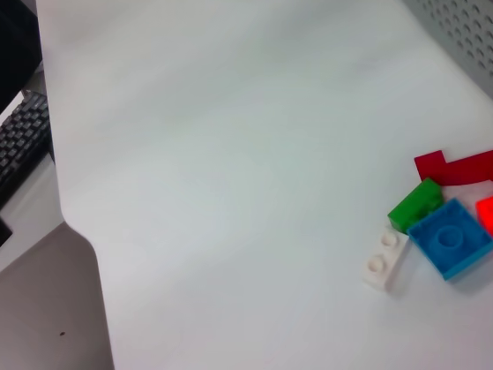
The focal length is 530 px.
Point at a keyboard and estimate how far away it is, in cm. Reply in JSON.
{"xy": [19, 144], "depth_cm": 82.4}
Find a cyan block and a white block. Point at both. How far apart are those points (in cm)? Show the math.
Cyan block: at (449, 237), depth ≈ 28.0 cm
White block: at (382, 264), depth ≈ 29.6 cm
Difference in the image plane ≈ 3.6 cm
Depth difference = 29.6 - 28.0 = 1.6 cm
Distance = √(difference in the image plane² + depth difference²) = √(3.6² + 1.6²) = 3.9 cm
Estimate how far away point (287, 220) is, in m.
0.337
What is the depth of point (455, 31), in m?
0.300
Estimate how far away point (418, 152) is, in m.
0.324
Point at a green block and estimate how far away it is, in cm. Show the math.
Pixel: (425, 200)
Edge pixels: (394, 228), (439, 186)
Size in pixels = √((439 - 394)² + (228 - 186)²) = 62 px
Physical size ≈ 3.4 cm
Distance = focal length · physical size / size in pixels = 530 · 3.4 / 62 = 29.1 cm
